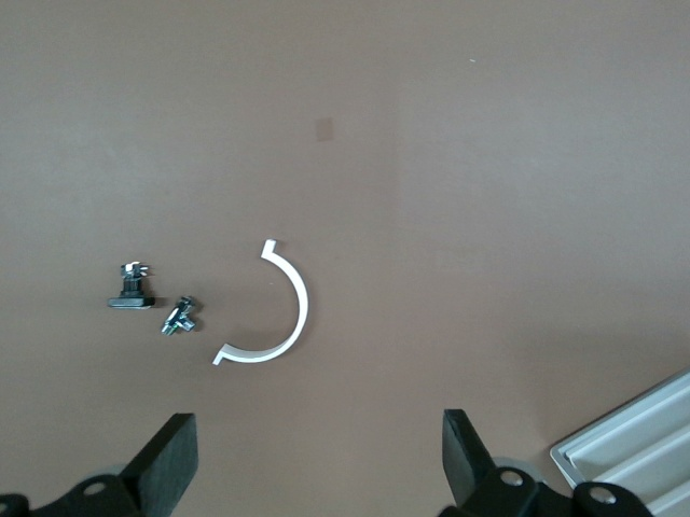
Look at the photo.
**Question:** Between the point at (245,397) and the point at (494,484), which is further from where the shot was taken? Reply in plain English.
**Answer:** I'd go with the point at (245,397).

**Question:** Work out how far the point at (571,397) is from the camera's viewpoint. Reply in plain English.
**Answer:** About 603 millimeters from the camera.

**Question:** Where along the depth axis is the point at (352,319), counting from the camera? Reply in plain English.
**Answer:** Close to 594 millimeters.

